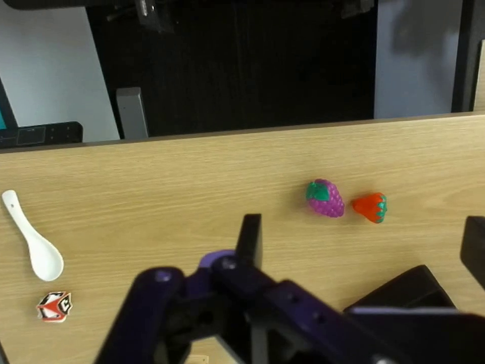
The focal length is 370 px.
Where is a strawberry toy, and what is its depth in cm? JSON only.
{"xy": [371, 207], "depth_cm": 55.4}
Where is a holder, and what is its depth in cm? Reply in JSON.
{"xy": [407, 289], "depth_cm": 61.7}
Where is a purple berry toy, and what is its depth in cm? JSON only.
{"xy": [327, 200], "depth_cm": 52.8}
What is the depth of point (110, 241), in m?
0.56
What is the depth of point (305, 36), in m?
1.22
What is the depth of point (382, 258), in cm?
62.8
